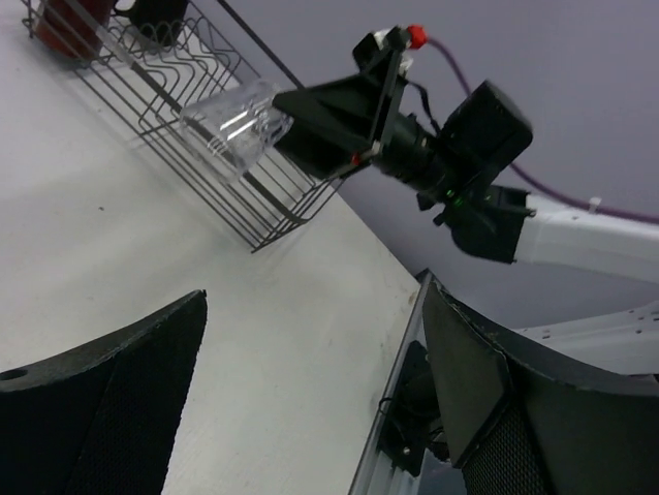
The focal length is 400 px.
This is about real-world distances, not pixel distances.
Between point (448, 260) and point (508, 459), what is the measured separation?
28.23 inches

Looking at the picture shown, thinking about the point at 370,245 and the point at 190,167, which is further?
the point at 370,245

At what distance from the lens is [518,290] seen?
74.4 cm

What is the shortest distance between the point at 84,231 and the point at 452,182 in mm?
359

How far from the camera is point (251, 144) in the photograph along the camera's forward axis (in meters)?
0.29

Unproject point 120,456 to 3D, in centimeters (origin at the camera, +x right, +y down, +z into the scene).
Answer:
(-4.8, 4.8, 9.2)

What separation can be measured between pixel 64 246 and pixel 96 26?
0.782 ft

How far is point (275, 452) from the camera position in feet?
1.34

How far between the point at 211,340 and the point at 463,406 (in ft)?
1.20

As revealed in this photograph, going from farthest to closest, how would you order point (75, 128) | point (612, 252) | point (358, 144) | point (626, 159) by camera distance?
point (626, 159) → point (75, 128) → point (612, 252) → point (358, 144)

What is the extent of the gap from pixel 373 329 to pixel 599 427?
0.58 m

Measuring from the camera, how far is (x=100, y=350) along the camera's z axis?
9.3cm

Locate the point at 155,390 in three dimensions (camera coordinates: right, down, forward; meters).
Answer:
(-0.047, 0.039, 0.109)

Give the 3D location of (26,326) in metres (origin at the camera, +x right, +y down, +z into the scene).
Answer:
(-0.243, 0.063, 0.323)

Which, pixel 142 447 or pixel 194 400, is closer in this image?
pixel 142 447

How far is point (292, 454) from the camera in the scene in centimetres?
42.1

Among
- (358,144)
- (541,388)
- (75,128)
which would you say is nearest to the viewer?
(541,388)

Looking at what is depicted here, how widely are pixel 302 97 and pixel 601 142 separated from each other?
51.0 cm

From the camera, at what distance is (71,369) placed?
8.1 cm

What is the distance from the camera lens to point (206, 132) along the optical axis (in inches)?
10.80

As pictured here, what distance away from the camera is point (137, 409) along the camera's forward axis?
3.93 inches

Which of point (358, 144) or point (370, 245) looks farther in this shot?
point (370, 245)

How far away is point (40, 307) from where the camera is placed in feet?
1.10
